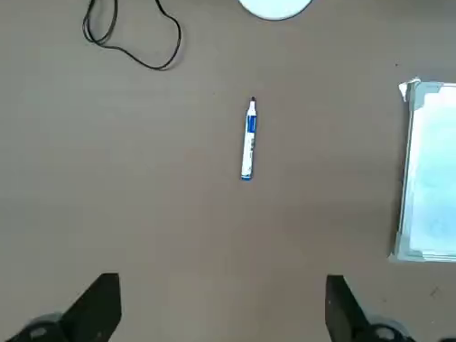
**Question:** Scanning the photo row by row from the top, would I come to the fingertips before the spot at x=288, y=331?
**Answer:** Yes.

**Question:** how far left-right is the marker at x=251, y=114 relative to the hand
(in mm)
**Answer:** Right 14 mm.

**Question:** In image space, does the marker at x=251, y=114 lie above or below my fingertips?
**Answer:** Above.

